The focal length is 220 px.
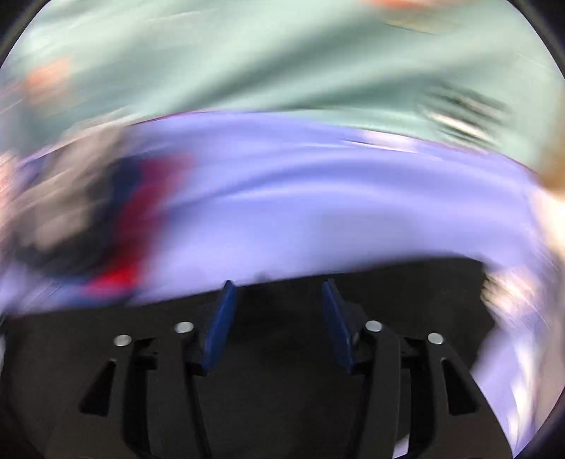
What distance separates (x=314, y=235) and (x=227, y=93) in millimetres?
191

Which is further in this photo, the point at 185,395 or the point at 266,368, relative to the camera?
the point at 266,368

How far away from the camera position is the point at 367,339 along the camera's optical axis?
68 millimetres

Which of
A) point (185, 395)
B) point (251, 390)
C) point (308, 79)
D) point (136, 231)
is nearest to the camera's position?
point (185, 395)

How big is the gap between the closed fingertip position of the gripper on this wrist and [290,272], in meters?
0.03

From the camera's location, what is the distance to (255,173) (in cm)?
19.0

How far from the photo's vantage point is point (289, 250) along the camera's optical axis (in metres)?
0.17

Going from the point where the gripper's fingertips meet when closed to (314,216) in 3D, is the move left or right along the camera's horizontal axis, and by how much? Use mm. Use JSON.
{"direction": "right", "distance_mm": 27}

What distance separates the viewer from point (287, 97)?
0.714ft

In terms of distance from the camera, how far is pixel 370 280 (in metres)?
0.15

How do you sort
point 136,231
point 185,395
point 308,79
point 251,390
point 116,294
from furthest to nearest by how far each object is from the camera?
point 308,79
point 136,231
point 116,294
point 251,390
point 185,395

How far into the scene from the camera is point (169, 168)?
210 millimetres

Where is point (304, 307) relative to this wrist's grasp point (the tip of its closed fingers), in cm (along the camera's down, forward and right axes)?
(1.9, 1.9, 1.6)

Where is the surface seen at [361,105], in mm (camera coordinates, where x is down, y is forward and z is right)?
(-153, 222, 100)

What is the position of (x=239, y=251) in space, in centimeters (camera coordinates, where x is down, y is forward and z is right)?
(1.7, 17.2, -3.2)

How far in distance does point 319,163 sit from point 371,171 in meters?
0.05

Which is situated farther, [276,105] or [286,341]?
[276,105]

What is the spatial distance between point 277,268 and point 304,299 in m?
0.03

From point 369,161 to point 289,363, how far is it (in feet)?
0.58

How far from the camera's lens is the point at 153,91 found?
21.1 cm

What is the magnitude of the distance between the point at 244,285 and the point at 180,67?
257 millimetres

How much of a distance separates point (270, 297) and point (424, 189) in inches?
6.67

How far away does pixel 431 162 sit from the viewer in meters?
0.17

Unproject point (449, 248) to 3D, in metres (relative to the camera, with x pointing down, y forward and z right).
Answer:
(0.017, 0.158, 0.160)

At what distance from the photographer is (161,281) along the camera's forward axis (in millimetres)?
163

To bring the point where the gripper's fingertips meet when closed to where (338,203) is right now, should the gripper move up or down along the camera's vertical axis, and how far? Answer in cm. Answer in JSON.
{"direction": "up", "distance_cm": 5.9}

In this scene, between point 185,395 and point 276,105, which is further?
point 276,105
